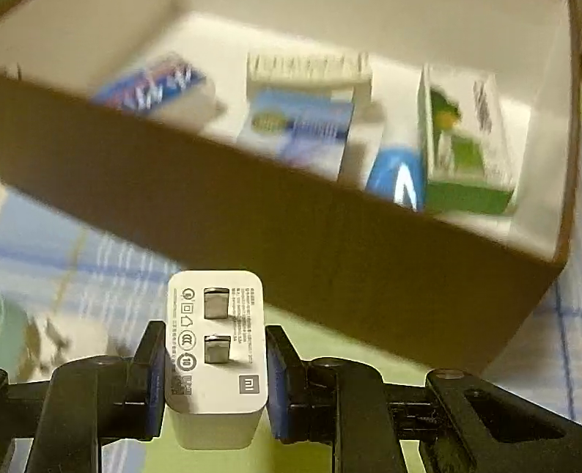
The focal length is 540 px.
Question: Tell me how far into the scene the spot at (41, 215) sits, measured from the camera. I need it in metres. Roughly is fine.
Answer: 0.34 m

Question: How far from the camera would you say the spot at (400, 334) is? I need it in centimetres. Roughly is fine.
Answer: 26 cm

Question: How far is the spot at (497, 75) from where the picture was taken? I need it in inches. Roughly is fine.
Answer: 16 in

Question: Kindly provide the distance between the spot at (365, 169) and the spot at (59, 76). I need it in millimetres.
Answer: 234 mm

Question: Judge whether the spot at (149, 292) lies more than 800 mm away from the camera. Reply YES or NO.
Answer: NO

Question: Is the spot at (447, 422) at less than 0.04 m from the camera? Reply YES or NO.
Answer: NO

